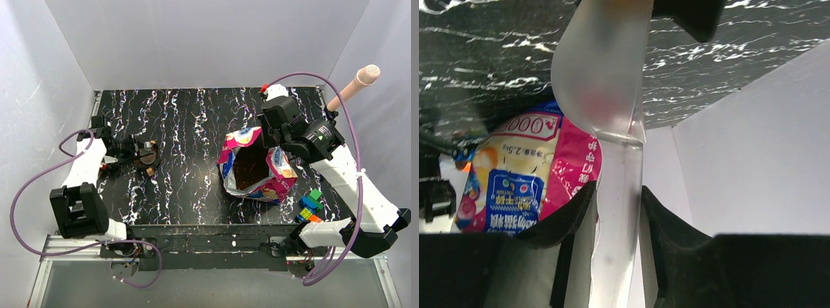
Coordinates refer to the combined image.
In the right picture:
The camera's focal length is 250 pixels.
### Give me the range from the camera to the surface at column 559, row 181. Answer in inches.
15.6 inches

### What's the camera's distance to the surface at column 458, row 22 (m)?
0.206 meters

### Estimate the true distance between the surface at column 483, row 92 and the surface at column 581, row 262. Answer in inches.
13.2 inches

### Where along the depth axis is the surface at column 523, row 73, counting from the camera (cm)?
31.6 centimeters

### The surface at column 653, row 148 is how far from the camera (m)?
1.034 meters

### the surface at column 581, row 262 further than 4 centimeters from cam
Yes

